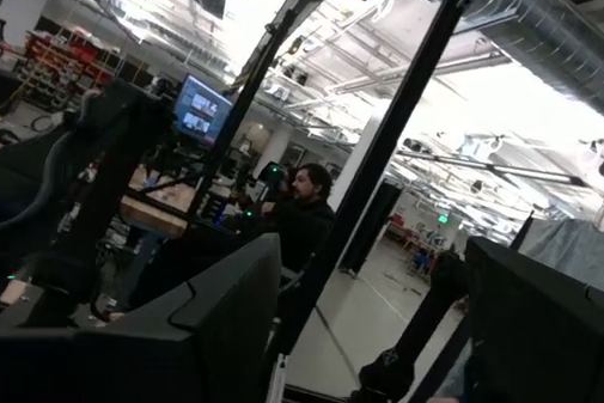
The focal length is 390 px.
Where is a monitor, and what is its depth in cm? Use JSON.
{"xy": [203, 105], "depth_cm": 294.7}
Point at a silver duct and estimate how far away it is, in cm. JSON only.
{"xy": [551, 40], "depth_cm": 249.0}
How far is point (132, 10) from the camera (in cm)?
470.4
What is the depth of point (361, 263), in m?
5.04
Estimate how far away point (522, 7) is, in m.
2.33
